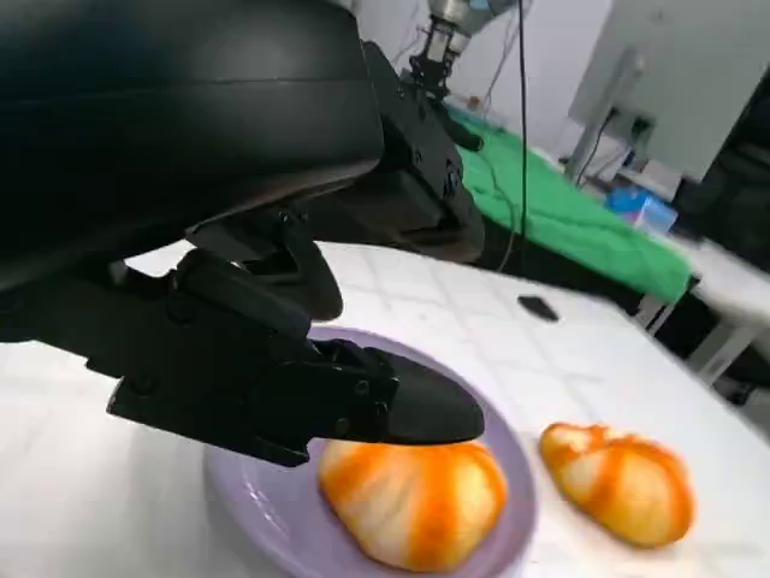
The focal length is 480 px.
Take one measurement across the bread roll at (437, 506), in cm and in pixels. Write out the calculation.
Real span ≈ 8.7 cm
Endpoints: (332, 505), (501, 507)
Apparent span = sqrt((501 - 332)^2 + (507 - 505)^2) = 169 px
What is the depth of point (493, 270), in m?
0.656
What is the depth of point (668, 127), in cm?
99.4
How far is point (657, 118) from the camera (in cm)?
102.1
